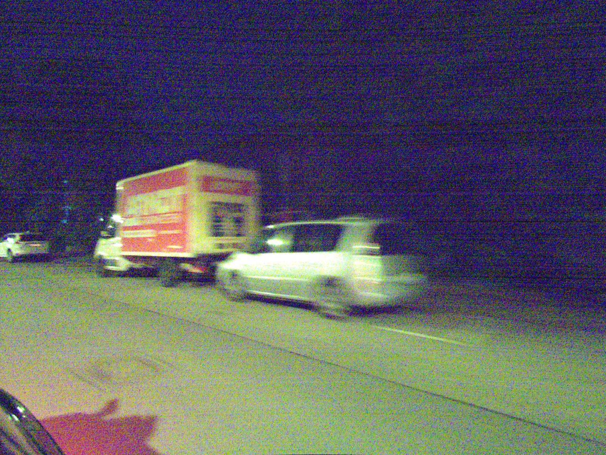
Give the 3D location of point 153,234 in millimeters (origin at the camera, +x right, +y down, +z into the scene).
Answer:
(-4223, 182, 10949)

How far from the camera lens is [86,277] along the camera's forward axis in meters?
14.0

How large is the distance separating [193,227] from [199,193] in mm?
846

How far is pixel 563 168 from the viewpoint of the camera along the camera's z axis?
24.6ft

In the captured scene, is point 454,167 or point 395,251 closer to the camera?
point 395,251

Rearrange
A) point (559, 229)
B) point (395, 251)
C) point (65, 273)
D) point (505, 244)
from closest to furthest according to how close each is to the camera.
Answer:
point (395, 251) → point (559, 229) → point (505, 244) → point (65, 273)

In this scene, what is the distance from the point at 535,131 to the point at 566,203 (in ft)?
8.87

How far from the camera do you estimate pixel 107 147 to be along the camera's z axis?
2896 centimetres

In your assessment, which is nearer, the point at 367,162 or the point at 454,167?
the point at 454,167

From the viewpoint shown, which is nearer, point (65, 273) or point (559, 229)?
point (559, 229)

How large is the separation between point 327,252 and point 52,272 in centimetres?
1525

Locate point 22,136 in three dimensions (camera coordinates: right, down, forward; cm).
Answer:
(-1672, -529, 2343)

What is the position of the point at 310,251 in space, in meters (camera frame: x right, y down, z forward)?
(0.14, 0.42, 6.70)

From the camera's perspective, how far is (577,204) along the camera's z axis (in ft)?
26.8

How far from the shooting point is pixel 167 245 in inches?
411

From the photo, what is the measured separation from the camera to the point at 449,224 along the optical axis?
10.3 meters

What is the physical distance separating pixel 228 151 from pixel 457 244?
2010cm

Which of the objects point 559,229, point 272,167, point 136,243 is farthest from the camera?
point 272,167

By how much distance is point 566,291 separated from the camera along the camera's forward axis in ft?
24.8

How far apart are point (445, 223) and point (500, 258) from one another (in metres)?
2.39

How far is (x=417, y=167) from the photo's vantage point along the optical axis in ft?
36.1

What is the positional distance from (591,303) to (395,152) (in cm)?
505

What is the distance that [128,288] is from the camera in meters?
10.6
